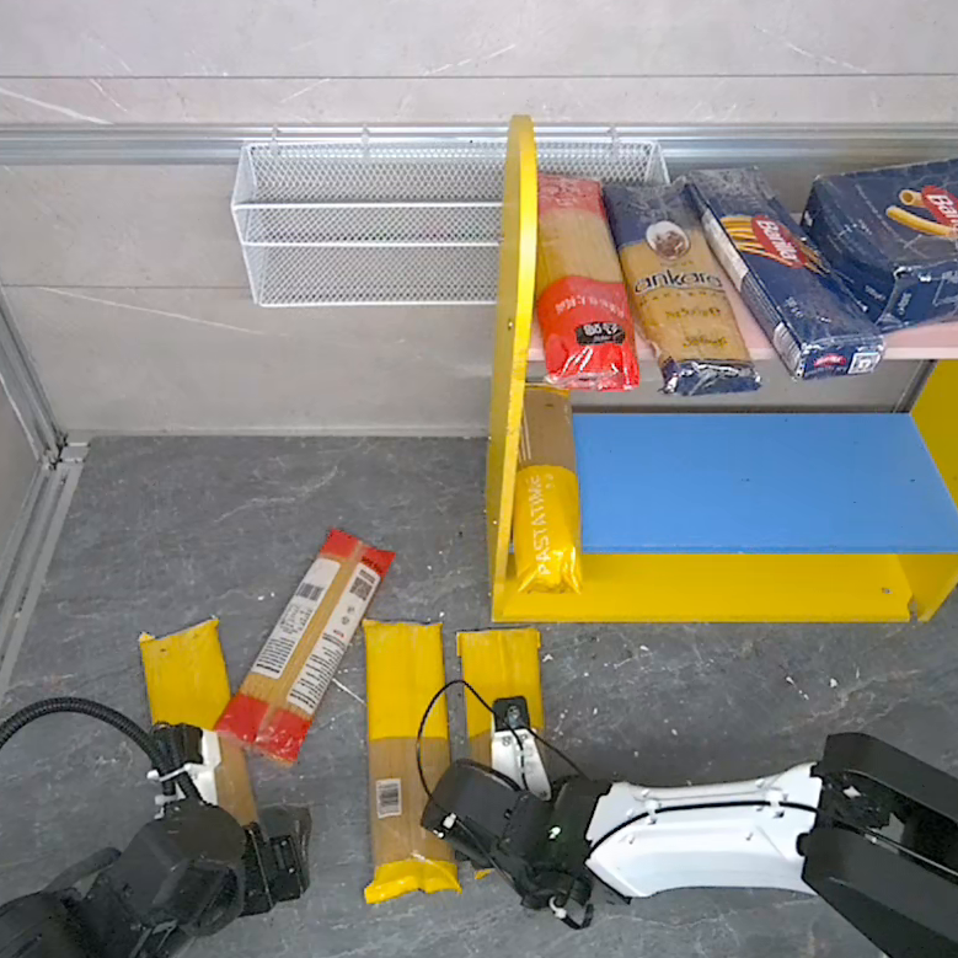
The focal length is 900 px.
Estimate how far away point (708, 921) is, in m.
0.834
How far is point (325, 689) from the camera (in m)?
0.973
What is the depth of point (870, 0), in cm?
84.4
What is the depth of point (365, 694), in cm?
96.9
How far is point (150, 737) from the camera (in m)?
0.641
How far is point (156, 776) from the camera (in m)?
0.647
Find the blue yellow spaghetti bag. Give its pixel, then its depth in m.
(699, 347), 0.692 m
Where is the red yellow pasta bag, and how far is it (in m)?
(584, 311), 0.700 m
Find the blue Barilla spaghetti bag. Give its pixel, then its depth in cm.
(823, 330), 68.7 cm
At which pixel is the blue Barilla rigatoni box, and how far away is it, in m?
(906, 239), 0.725 m
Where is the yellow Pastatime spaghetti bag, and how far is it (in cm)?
(547, 483), 93.5 cm
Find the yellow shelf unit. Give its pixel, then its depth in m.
(678, 518), 0.941 m
